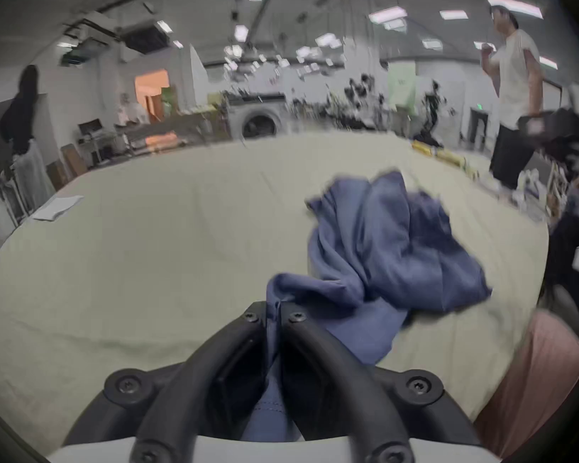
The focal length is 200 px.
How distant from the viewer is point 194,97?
4824 mm

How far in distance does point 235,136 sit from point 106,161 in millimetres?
4817

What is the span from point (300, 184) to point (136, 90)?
737.5cm

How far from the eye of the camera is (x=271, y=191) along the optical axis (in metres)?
0.420

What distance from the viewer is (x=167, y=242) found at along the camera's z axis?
279 mm

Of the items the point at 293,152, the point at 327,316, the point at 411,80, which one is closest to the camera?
the point at 327,316

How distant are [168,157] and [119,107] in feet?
20.035

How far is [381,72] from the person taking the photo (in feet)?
17.224

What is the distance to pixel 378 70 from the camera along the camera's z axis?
5184 mm

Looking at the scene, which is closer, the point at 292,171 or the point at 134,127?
the point at 292,171

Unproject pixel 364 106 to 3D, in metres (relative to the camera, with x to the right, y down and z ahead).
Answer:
(1.944, -3.068, 4.172)

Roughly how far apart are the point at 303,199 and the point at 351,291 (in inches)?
10.49

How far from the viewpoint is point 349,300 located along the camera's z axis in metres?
0.148

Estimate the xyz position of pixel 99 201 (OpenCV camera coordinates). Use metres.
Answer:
(-0.552, -0.076, 0.404)

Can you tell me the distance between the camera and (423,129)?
10.849 ft

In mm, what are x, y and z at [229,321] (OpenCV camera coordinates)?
(-59, 93, 186)

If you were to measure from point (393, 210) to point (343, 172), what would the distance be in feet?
1.019

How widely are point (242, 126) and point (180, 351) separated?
201.9cm

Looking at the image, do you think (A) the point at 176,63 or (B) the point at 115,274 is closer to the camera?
(B) the point at 115,274

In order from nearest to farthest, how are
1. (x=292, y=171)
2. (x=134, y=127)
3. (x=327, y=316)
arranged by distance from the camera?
(x=327, y=316), (x=292, y=171), (x=134, y=127)

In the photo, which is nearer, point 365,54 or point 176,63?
point 176,63

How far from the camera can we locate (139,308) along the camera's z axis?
7.10 inches

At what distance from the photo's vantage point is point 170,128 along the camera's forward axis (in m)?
1.378
